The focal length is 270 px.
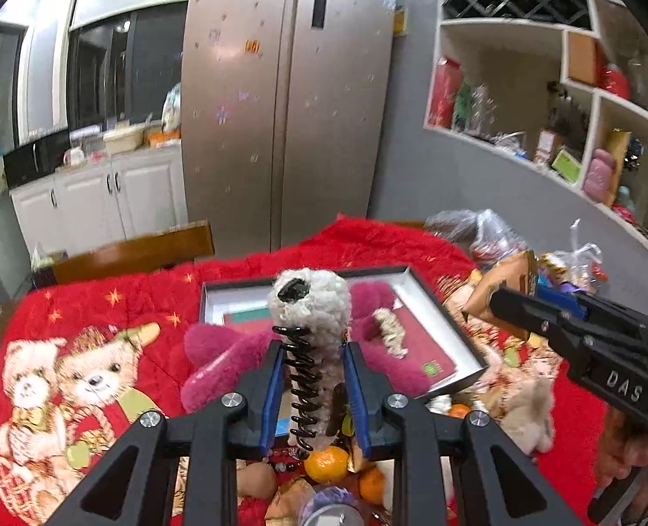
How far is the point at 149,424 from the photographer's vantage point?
5.7 cm

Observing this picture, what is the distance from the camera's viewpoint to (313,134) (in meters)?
1.098

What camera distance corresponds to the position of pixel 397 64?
3.366ft

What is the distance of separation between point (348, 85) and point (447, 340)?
1118 mm

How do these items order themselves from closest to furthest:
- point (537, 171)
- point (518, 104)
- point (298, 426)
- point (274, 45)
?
point (298, 426), point (537, 171), point (518, 104), point (274, 45)

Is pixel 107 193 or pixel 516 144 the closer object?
pixel 516 144

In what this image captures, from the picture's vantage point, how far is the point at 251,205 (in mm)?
1187

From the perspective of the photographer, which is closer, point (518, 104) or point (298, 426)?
point (298, 426)

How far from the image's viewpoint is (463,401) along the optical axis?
0.241m

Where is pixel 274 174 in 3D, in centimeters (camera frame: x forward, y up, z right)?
(114.7, 39.2, -21.7)

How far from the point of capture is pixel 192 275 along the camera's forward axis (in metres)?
0.397

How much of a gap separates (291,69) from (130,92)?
1.283 meters

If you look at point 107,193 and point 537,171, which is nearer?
point 537,171

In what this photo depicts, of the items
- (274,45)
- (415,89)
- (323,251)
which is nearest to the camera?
(323,251)

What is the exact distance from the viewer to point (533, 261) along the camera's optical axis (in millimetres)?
134

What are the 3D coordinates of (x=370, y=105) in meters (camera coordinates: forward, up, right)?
(1.096, 0.729, 0.219)

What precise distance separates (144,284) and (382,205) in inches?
47.78

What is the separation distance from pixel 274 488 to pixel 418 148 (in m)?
1.217

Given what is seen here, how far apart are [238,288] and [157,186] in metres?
1.347

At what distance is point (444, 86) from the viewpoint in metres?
0.848

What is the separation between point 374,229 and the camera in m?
0.537

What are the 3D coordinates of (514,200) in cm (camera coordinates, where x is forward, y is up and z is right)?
(69.5, 20.3, 60.0)

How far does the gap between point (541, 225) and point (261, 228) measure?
3.751 ft
